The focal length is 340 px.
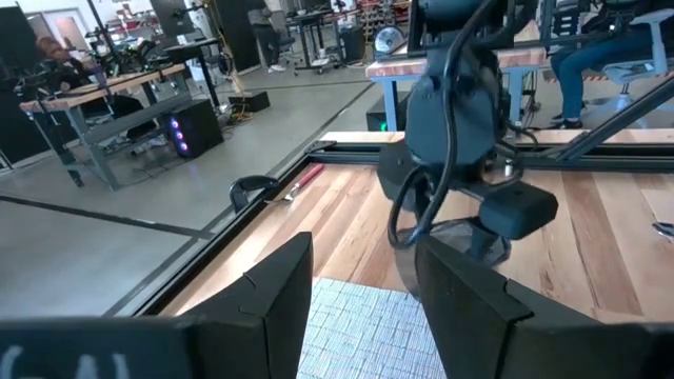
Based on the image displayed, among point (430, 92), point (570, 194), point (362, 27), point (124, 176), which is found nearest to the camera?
point (430, 92)

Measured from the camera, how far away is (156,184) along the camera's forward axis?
11.194 feet

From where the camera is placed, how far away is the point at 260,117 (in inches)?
194.56

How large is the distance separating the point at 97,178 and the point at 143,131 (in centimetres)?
74.6

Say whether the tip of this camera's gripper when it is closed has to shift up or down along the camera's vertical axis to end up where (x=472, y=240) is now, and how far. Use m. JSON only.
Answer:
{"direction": "down", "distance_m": 0.023}

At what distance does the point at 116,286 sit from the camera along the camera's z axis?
2.072 metres

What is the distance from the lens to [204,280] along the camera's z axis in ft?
1.762

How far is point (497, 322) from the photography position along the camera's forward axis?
6.3 centimetres

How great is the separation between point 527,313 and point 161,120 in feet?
14.003

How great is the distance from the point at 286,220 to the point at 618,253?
51.3cm

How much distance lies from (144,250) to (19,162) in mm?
3421

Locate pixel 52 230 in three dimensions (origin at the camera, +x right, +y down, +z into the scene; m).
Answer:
(-2.485, 0.327, 2.918)

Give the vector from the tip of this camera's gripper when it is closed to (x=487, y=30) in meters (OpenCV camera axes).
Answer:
(0.102, -0.142, 0.146)

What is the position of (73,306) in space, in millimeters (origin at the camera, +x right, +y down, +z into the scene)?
(-1562, 673, 1980)

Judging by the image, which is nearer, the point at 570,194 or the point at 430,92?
the point at 430,92

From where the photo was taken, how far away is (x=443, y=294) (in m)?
0.085

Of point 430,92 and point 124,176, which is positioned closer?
point 430,92

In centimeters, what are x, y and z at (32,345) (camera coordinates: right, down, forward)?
(-3.1, 1.5, 3.4)

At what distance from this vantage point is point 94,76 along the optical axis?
3.156 metres

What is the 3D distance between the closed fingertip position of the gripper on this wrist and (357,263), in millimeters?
416

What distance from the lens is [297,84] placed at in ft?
19.163

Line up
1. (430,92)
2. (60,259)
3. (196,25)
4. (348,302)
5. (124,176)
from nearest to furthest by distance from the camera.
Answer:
1. (430,92)
2. (348,302)
3. (60,259)
4. (124,176)
5. (196,25)

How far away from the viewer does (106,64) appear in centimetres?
319.4

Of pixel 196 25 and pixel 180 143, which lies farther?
pixel 196 25

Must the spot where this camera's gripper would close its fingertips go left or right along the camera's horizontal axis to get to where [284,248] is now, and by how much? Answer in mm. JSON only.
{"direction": "left", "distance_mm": 25}

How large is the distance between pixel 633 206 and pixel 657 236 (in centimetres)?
7.2

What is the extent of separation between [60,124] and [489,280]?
195.62 inches
